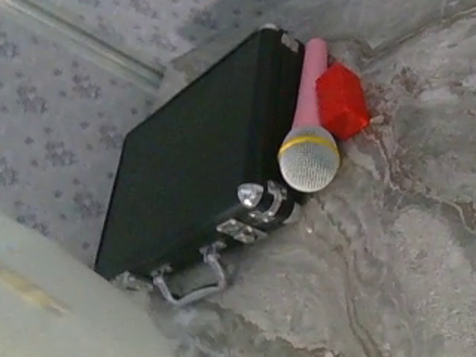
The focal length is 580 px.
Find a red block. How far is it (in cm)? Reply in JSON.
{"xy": [342, 110], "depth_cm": 48.7}
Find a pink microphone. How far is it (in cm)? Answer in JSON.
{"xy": [310, 159], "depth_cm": 47.9}
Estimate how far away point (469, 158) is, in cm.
40.4
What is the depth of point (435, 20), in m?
0.49
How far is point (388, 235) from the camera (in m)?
0.43
